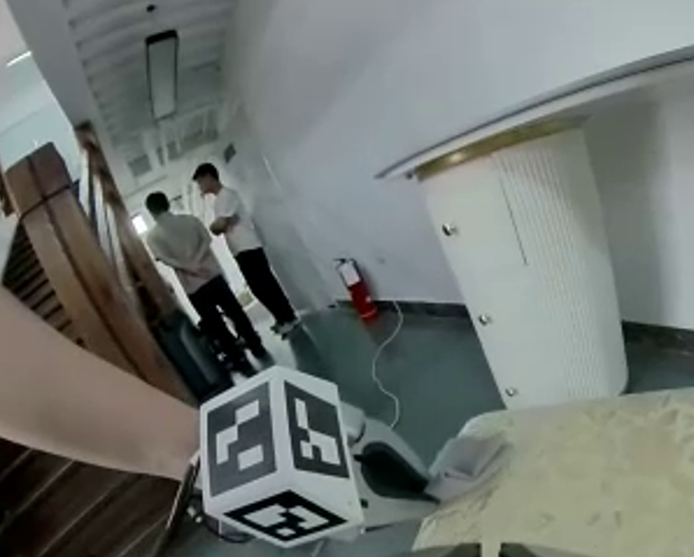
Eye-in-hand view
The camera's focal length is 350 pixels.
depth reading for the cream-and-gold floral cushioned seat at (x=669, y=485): 0.15 metres.
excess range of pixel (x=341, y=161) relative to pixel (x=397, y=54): 0.80 metres.
